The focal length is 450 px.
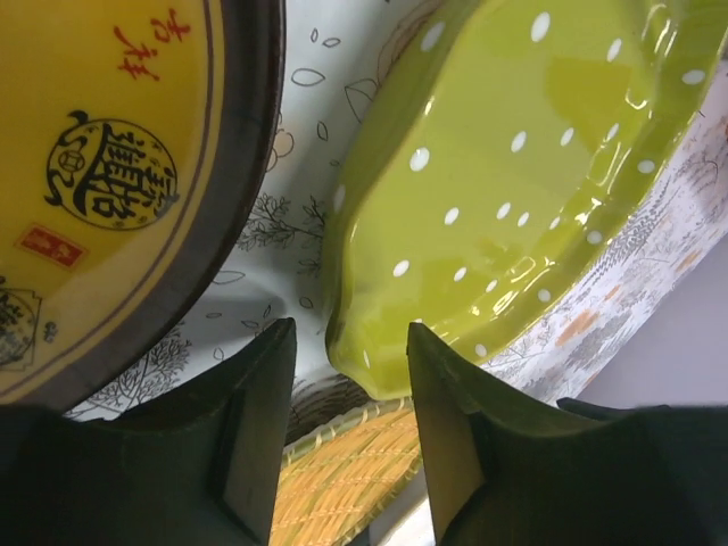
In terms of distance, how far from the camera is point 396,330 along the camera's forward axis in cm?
18.2

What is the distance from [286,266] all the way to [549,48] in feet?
0.348

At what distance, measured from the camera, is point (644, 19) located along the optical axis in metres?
0.155

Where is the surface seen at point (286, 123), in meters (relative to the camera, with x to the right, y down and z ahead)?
(-0.017, -0.037, 0.107)

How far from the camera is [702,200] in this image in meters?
0.423

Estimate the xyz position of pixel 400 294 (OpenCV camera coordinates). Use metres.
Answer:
(0.017, 0.006, 0.170)

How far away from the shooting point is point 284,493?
226 mm

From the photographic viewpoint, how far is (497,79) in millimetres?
131

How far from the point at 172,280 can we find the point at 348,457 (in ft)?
0.597

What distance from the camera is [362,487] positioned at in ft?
0.918

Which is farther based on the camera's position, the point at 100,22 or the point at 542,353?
the point at 542,353

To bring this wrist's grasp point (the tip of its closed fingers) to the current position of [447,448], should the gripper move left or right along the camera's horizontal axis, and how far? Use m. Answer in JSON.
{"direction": "right", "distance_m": 0.020}

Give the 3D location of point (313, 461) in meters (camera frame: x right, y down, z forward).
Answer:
(-0.020, 0.089, 0.214)

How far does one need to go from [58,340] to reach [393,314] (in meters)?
0.112

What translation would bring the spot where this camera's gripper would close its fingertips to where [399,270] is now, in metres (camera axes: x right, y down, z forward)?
(0.017, -0.020, 0.010)

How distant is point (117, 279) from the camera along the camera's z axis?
0.094 meters

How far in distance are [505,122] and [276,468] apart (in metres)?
0.127

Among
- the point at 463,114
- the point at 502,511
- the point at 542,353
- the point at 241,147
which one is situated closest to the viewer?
the point at 502,511

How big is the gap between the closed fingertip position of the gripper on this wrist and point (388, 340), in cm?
3.4

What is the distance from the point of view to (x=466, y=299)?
0.687 feet

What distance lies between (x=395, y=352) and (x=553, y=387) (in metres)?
0.454

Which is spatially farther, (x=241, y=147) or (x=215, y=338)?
(x=215, y=338)

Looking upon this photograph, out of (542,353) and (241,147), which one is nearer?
(241,147)

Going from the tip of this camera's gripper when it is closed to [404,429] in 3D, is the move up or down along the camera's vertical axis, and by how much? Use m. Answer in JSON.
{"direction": "down", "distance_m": 0.068}

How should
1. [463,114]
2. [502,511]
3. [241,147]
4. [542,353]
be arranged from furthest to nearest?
[542,353]
[463,114]
[241,147]
[502,511]

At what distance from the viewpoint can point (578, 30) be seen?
13.9 centimetres

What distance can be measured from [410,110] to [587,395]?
82.2 cm
